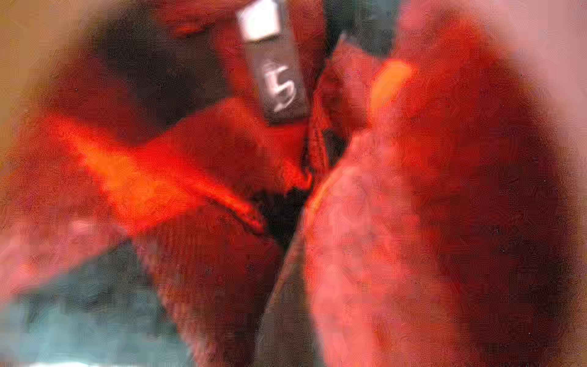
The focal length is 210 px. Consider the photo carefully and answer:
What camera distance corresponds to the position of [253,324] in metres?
0.078

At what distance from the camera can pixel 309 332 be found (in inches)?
2.19

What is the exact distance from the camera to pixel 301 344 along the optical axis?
5.5cm

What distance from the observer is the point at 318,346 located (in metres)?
0.052

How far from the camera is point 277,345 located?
0.195 ft

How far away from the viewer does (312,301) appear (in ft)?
0.197

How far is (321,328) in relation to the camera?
5.5 cm
